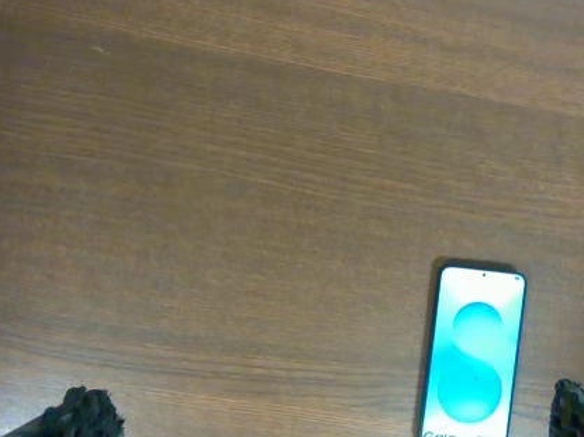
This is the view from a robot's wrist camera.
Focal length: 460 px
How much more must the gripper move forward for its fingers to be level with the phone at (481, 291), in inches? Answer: 10.1 in
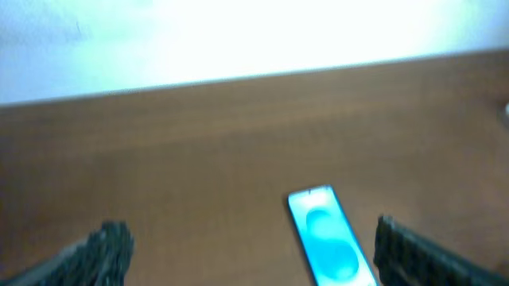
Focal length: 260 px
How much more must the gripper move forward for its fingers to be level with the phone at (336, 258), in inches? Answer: 6.6 in
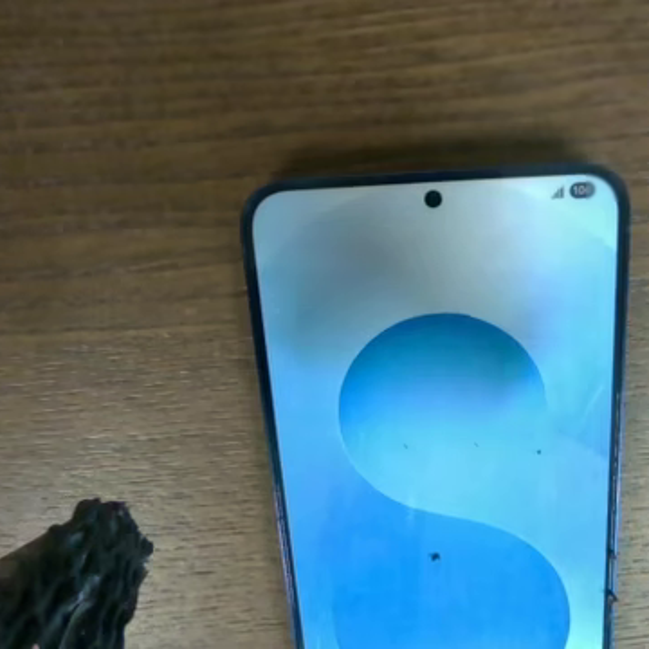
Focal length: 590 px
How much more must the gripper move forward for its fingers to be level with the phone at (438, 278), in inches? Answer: 1.5 in
